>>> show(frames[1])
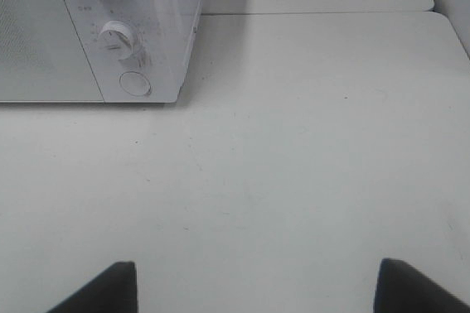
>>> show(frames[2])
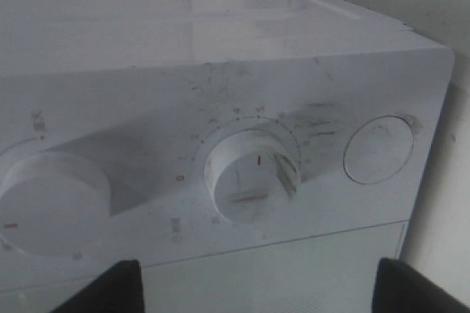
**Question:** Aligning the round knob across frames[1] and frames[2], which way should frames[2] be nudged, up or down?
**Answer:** up

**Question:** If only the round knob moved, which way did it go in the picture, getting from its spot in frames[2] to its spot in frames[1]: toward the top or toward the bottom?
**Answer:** toward the top

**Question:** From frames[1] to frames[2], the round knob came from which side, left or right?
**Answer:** left

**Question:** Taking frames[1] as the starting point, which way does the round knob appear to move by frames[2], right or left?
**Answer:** right

